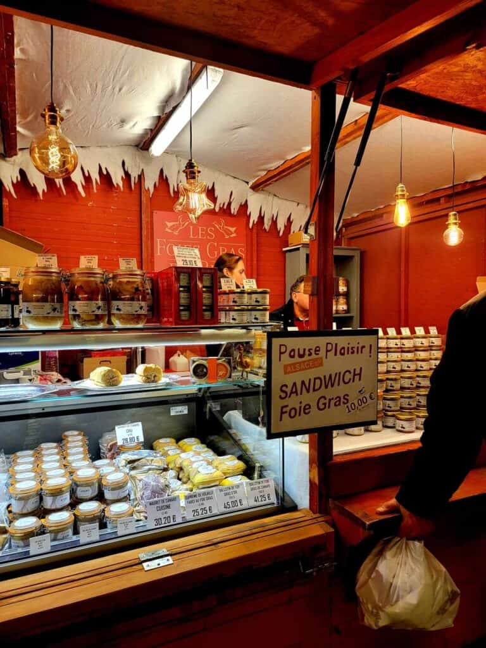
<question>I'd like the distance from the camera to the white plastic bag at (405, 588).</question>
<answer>1.40 m</answer>
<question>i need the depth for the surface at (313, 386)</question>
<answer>1.46 m</answer>
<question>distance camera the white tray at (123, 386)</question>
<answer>1.52 m</answer>
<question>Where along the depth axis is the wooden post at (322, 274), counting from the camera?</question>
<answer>1.54 m</answer>
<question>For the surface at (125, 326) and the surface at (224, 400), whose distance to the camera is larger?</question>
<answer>the surface at (224, 400)</answer>
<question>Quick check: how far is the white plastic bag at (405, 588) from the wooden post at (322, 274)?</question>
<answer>0.89 m</answer>
